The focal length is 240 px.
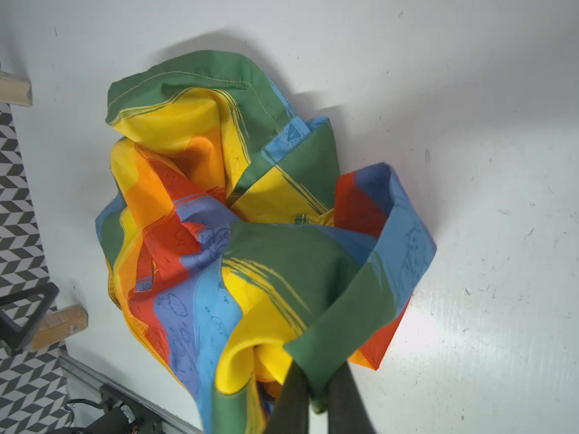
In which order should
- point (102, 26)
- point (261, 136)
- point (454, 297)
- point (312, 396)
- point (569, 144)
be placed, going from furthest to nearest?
point (102, 26) > point (261, 136) > point (454, 297) > point (569, 144) > point (312, 396)

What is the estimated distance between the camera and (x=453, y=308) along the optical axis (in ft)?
0.598

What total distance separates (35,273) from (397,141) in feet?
2.827

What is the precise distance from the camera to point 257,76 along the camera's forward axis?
22.2cm

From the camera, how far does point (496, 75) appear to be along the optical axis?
154 millimetres

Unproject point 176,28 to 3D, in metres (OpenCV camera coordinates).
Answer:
(-0.127, -0.200, 0.292)

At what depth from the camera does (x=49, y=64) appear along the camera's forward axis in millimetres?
480

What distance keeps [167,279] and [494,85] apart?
11.27 inches

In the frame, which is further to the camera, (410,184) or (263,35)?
(263,35)

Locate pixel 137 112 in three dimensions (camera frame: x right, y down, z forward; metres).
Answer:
(-0.136, -0.088, 0.232)

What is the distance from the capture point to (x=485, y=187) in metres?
0.161

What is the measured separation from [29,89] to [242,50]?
0.550 metres

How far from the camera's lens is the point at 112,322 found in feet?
1.580

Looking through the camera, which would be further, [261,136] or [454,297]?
[261,136]

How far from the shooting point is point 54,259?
587mm

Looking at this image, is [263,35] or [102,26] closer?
[263,35]

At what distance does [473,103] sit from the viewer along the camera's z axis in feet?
0.531

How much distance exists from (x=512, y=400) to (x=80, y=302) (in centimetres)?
72.4

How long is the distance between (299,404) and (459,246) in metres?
0.170

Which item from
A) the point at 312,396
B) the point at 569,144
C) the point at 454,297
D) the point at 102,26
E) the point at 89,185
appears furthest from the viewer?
the point at 89,185

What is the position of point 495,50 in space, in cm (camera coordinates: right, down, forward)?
(13.5, -10.3, 15.3)

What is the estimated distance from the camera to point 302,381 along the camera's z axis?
0.069 m

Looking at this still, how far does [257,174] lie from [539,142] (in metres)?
0.205
